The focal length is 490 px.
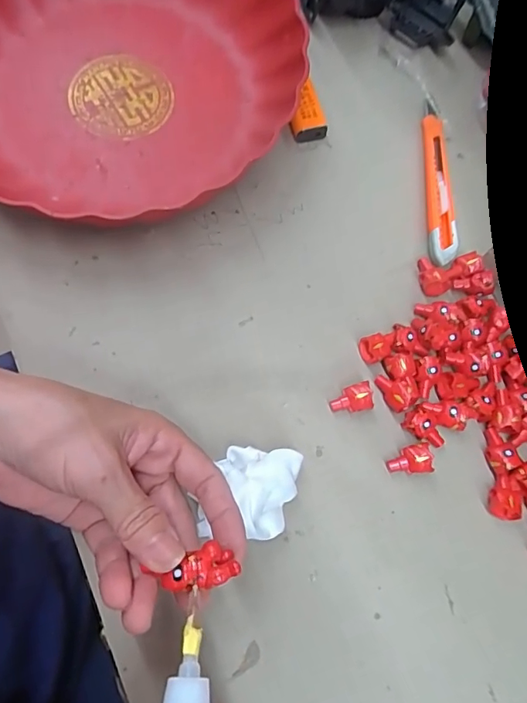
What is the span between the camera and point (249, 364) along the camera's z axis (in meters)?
0.299

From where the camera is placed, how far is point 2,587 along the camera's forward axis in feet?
1.061

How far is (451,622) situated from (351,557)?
63 millimetres

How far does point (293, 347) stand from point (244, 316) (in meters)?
0.036

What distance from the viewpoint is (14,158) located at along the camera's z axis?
32.2 cm

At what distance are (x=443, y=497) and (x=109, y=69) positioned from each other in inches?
14.30

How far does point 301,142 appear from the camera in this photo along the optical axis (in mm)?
348

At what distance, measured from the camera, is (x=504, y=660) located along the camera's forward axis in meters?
0.260

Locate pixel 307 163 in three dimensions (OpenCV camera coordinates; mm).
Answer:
(32, -134, 345)

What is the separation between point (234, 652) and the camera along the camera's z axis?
0.819 ft

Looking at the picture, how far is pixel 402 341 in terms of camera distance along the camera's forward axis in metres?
0.298

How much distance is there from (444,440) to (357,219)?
15.7 cm

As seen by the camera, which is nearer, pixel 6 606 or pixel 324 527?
pixel 324 527

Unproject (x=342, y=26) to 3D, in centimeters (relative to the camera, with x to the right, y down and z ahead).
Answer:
(6.3, -25.9, 38.6)

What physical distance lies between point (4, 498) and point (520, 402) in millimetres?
284

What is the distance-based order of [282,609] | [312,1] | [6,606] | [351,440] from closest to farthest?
[282,609], [351,440], [6,606], [312,1]

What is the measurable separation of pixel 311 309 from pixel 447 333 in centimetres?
8.5

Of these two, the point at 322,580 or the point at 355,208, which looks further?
the point at 355,208

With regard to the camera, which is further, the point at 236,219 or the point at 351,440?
the point at 236,219

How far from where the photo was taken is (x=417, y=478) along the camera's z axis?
11.14 inches

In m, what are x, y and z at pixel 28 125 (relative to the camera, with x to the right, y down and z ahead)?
(-0.160, -0.153, 0.330)

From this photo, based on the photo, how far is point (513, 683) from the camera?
0.256 m

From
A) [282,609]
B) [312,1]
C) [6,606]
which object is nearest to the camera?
[282,609]
